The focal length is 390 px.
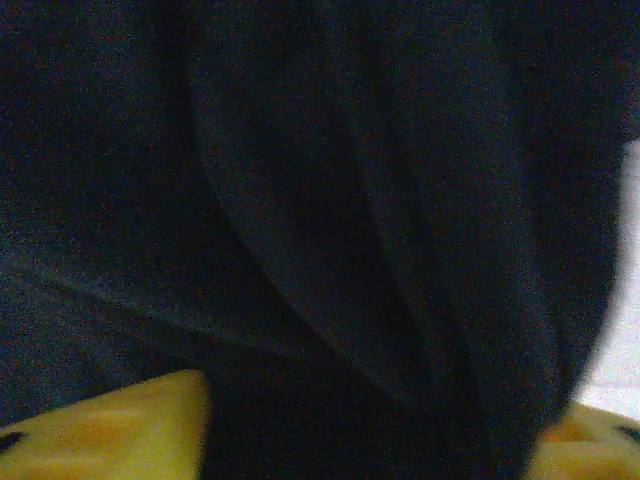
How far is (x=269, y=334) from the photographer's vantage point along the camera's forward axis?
7.9cm

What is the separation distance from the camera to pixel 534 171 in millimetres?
64

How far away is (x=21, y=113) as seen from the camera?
3.04 inches

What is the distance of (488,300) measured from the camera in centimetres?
6.1

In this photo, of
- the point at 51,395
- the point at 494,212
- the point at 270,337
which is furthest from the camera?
the point at 51,395

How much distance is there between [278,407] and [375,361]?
2.7 cm

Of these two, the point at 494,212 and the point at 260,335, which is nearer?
the point at 494,212

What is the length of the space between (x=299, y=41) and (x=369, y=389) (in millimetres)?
65

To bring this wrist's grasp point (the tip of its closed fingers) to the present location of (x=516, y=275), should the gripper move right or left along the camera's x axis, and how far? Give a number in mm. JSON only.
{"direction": "right", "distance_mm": 30}

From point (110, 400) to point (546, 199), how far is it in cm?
8.6

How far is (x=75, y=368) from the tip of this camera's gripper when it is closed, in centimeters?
6.2

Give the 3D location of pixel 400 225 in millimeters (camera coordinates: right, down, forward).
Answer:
(14, -3, 64)

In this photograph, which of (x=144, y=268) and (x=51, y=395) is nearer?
(x=144, y=268)

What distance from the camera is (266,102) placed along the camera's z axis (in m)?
0.07

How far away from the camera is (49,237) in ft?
0.27

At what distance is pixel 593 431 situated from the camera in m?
0.06

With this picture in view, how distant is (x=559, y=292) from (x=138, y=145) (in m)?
0.08

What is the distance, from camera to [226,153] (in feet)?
0.23

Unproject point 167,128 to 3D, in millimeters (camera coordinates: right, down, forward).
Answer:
(-28, -22, 75)

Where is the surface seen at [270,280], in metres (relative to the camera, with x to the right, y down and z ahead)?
(-0.008, 0.007, 0.075)

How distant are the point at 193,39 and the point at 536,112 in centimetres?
6.1

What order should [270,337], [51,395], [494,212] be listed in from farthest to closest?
1. [51,395]
2. [270,337]
3. [494,212]

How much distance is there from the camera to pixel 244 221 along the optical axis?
7.3 cm

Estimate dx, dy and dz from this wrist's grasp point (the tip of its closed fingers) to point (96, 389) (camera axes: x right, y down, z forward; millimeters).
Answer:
(-57, 3, 7)

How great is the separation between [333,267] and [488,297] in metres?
0.03

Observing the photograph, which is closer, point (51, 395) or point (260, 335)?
point (260, 335)
